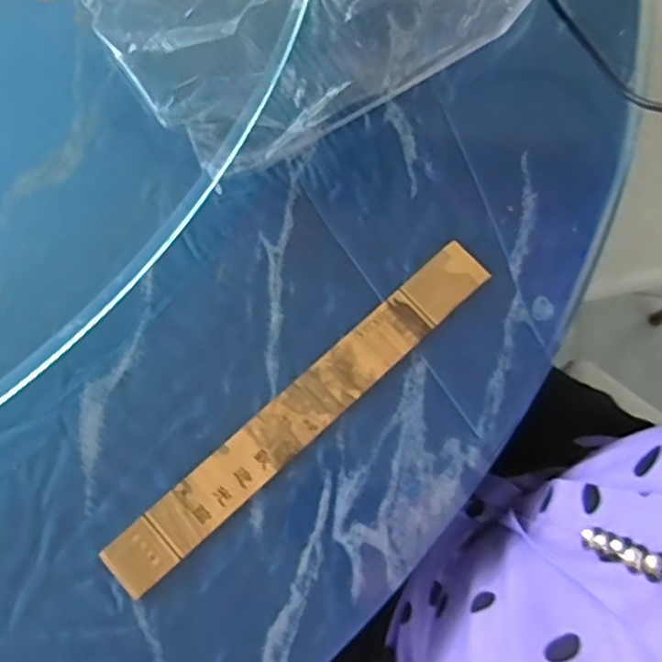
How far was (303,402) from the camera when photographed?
1.262 ft

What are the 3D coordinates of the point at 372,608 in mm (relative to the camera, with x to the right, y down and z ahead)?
(22, 147, 365)

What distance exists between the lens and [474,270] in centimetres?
40.6

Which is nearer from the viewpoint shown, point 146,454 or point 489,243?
point 146,454

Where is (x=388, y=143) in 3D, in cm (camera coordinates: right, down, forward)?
(3.6, -11.8, 43.3)

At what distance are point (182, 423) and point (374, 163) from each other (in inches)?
7.71

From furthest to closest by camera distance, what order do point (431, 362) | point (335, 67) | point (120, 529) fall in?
point (335, 67) → point (431, 362) → point (120, 529)

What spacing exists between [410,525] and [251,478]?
0.090 meters

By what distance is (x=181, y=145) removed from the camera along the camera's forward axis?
40.9 centimetres

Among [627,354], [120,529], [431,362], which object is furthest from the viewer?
[627,354]

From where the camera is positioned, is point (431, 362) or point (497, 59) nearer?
point (431, 362)

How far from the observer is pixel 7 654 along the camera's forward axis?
13.70 inches

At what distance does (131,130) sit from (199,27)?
0.080 metres

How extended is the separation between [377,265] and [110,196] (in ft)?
0.535

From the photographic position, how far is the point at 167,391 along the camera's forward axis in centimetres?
38.8

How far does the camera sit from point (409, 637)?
0.506 metres

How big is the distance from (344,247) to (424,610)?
0.266 m

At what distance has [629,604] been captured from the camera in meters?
0.265

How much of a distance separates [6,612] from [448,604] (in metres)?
0.242

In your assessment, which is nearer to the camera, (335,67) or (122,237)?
(122,237)

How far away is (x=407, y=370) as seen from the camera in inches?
15.67

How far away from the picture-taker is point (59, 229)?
400mm

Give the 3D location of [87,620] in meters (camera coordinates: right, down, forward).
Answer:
(-0.125, 0.149, 0.355)
